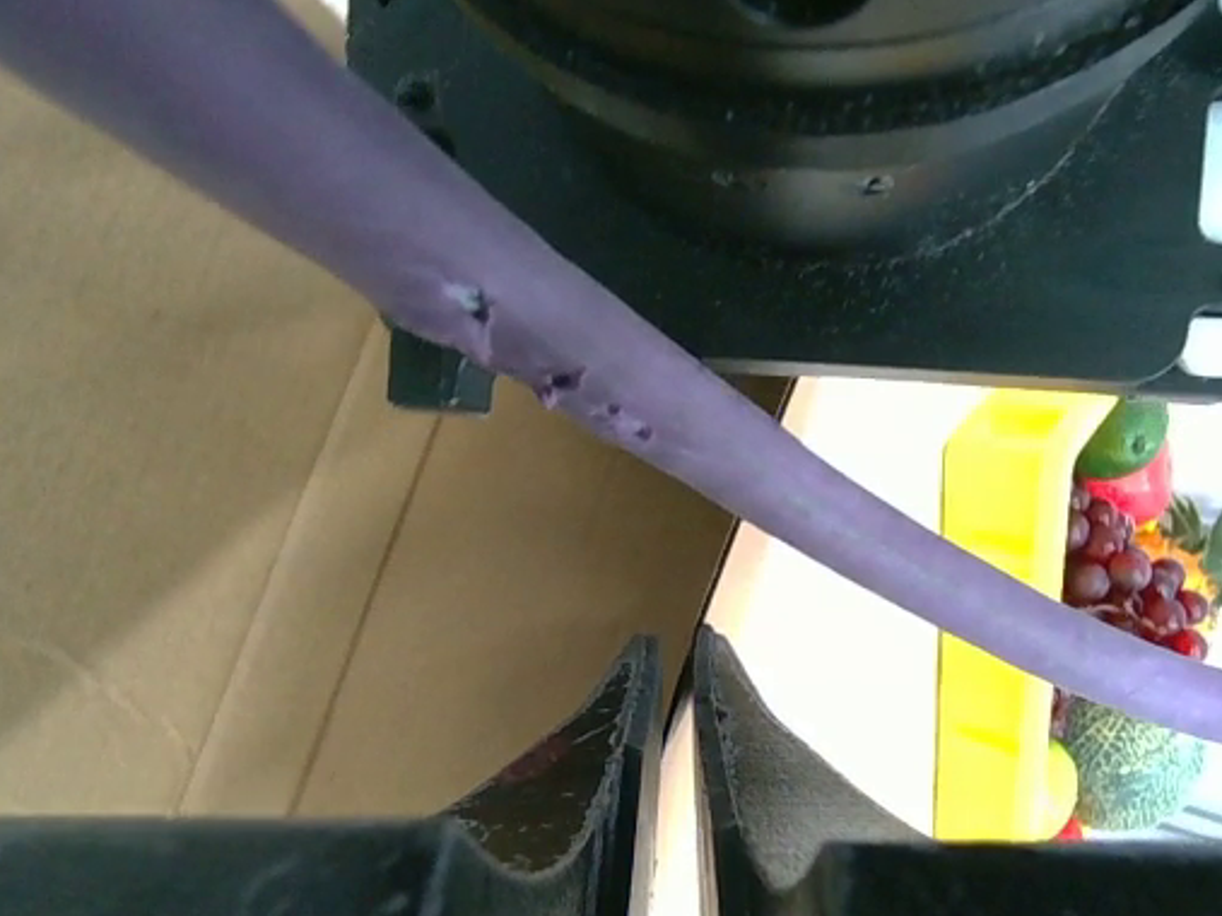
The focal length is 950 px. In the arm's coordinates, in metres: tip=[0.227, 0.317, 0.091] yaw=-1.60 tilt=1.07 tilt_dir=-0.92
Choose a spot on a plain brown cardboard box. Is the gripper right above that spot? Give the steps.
Plain brown cardboard box: at (244, 589)
Spot straight below the gripper: (346, 566)
Offset right in the picture ≈ -0.021 m
Offset up in the picture ≈ 0.000 m
Picture right, in the arm's axes = (cos(yaw), sin(yaw)) = (cos(-1.60), sin(-1.60)) = (-0.029, -1.000)
Picture up, in the arm's axes = (-sin(yaw), cos(yaw)) = (1.000, -0.029)
Move = offset right * picture right + offset up * picture up = -0.021 * (-0.029, -1.000) + 0.000 * (1.000, -0.029) = (0.001, 0.021) m
Target = tip + move = (0.227, 0.317) + (0.001, 0.021) = (0.228, 0.338) m
Length of the move = sqrt(0.001^2 + 0.021^2) = 0.021 m
Lined up (within 0.02 m)? 0.021 >= 0.02, so no
